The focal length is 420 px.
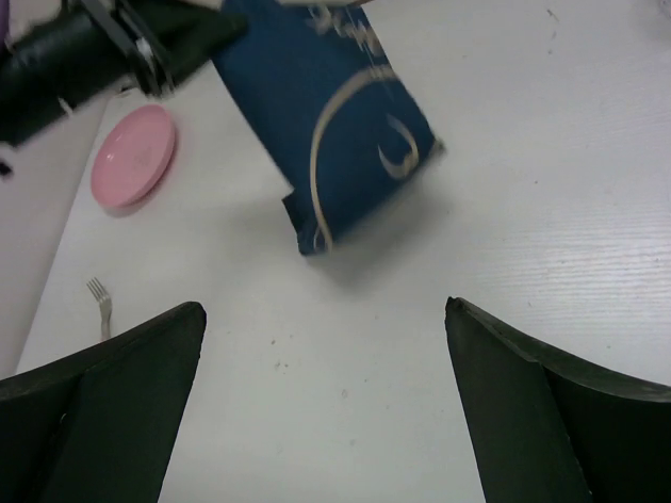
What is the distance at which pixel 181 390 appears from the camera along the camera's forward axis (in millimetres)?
128

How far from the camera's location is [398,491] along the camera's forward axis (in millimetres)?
366

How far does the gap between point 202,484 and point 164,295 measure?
0.255 metres

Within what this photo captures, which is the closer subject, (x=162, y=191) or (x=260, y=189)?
(x=260, y=189)

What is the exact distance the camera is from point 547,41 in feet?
1.461

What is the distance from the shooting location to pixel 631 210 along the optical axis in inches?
13.95

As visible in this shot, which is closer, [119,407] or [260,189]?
[119,407]

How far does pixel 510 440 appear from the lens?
93 millimetres

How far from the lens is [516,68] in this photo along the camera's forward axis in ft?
1.485

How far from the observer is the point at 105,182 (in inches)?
29.57

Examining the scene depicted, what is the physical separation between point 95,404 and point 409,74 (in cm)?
52.3

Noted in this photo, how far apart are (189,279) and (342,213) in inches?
12.25

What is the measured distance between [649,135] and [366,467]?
39.3 centimetres

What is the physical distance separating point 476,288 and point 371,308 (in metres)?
0.108

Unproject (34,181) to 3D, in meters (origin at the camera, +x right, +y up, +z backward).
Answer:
(-0.552, 0.128, -0.769)

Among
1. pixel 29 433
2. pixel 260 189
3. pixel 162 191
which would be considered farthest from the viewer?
pixel 162 191

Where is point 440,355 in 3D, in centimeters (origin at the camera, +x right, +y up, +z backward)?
(9.7, -9.7, -38.9)

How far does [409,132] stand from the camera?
33.8 cm

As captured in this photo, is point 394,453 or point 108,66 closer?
point 108,66

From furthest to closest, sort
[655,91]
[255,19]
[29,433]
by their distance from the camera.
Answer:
1. [655,91]
2. [255,19]
3. [29,433]

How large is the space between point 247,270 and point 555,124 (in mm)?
382

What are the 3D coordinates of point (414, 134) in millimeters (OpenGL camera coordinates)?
(64, 94, -338)

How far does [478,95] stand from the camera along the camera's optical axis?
464 millimetres
